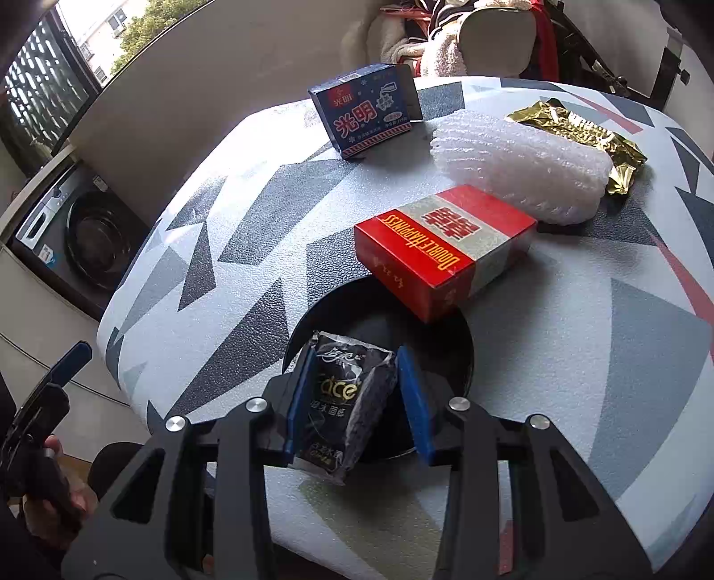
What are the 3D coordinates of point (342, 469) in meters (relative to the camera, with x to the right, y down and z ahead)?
(-0.006, 0.071, 0.089)

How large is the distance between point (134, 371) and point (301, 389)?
25.2 cm

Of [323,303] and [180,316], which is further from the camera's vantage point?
[180,316]

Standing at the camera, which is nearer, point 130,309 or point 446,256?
point 446,256

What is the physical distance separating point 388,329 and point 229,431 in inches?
3.75

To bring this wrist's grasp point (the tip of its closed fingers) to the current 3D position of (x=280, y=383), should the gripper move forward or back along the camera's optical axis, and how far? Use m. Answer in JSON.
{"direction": "back", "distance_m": 0.036}

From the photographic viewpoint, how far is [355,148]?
0.26 metres

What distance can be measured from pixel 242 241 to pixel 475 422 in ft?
0.80

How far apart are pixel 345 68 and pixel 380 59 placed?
19.3cm

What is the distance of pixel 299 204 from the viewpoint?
0.24 meters

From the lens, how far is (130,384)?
7.95 inches

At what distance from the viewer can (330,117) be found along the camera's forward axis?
22.3cm

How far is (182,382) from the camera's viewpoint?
17.8cm

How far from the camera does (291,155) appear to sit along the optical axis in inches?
12.41

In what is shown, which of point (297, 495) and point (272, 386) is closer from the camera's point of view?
point (272, 386)

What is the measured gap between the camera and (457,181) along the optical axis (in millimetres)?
170

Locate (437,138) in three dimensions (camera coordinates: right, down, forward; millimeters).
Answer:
(55, -102, 165)

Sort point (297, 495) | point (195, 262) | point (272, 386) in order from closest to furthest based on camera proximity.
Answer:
point (272, 386) < point (297, 495) < point (195, 262)

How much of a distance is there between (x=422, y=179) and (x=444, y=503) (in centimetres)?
22.0

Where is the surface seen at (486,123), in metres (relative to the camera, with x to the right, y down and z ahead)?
(0.083, -0.105, 0.141)

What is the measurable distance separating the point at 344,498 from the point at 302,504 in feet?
0.08

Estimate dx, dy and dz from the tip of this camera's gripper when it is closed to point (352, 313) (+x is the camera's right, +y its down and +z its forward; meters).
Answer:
(-0.004, -0.021, 0.022)

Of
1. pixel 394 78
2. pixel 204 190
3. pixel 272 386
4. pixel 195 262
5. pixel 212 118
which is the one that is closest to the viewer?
pixel 272 386

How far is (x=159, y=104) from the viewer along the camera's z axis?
2.354ft

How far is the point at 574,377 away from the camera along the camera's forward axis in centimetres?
9.8

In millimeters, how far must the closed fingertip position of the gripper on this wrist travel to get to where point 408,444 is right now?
46

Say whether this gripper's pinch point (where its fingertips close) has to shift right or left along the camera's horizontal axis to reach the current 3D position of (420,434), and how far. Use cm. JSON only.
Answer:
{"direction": "right", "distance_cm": 1.8}
